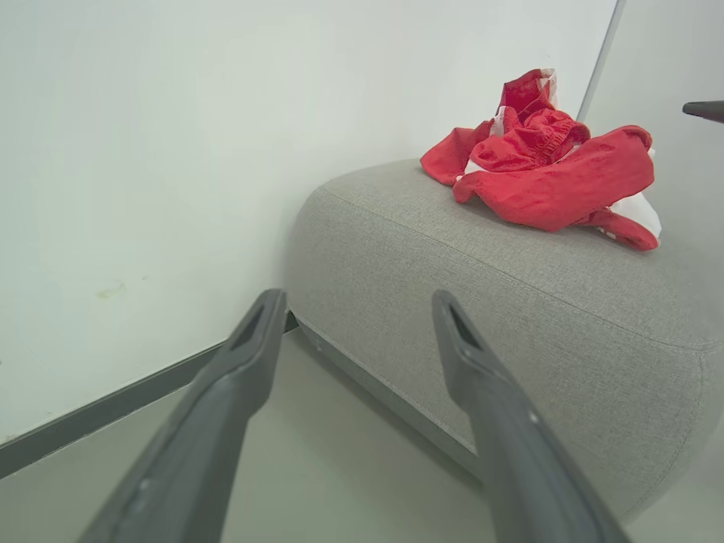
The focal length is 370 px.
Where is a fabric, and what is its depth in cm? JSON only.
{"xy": [596, 314], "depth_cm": 34.4}
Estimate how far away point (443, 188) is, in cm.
50.8
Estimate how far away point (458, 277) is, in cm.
40.8
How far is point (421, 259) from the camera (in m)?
0.43
